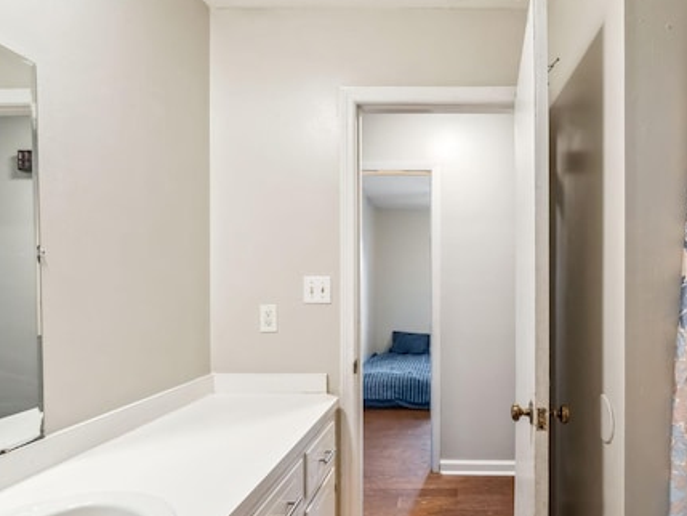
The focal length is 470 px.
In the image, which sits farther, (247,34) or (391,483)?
(391,483)

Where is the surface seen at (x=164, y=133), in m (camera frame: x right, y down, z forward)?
(-0.63, -0.44, 1.74)

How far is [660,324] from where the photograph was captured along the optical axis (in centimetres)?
101

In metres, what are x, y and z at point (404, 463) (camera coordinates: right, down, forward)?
(0.43, 1.44, 3.17)

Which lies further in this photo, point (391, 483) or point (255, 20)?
point (391, 483)

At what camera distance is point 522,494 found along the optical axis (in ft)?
4.85

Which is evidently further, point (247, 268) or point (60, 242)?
point (247, 268)

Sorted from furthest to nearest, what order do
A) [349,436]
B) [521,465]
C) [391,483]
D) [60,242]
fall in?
1. [391,483]
2. [349,436]
3. [521,465]
4. [60,242]

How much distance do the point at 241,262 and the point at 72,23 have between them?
981 mm

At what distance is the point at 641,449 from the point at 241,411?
49.1 inches

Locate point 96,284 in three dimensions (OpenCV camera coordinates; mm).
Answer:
(-691, 78, 1385)

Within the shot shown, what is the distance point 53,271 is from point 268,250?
0.88 meters

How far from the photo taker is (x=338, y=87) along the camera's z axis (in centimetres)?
200

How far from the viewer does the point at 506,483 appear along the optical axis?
2.78m

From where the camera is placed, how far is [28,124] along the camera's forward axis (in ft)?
3.93

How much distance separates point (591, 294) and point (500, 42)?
1193 millimetres

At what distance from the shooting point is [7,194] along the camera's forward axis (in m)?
1.14

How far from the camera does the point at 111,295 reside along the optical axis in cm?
144

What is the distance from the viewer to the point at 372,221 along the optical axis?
6295 millimetres

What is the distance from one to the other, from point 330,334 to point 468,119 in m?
1.83

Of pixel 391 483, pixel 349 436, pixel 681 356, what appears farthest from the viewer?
pixel 391 483

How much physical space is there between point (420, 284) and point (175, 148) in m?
4.86

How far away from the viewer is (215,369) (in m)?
2.02
